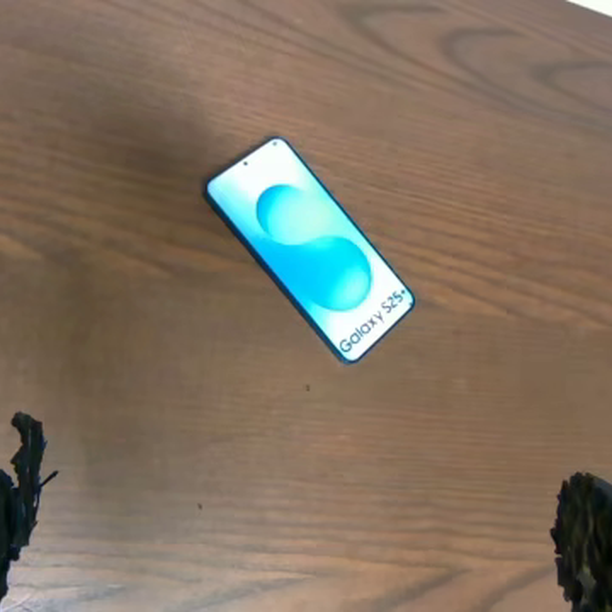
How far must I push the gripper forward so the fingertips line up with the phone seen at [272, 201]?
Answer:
Approximately 303mm.
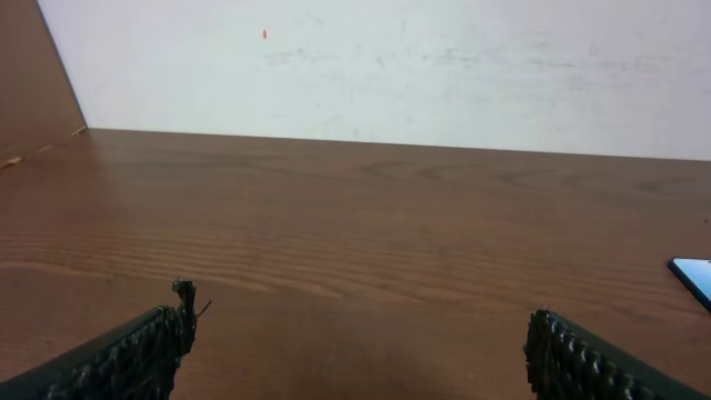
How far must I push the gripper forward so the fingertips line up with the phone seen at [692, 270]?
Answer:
Approximately 212mm.
